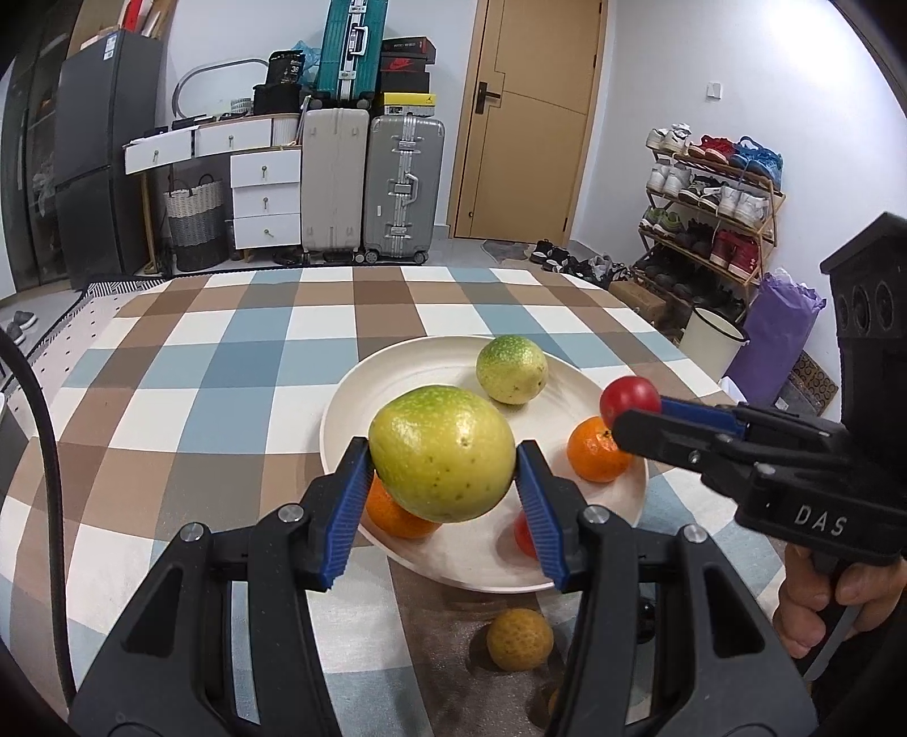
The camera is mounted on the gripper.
The span of the large yellow-green fruit at <443, 454> from edge to edge is five centimetres.
Of the white plate and the orange mandarin, the one in front from the camera's view is the orange mandarin.
Of the small speckled yellow fruit at <519, 639> and the large yellow-green fruit at <443, 454>, the lower depth value goes to the large yellow-green fruit.
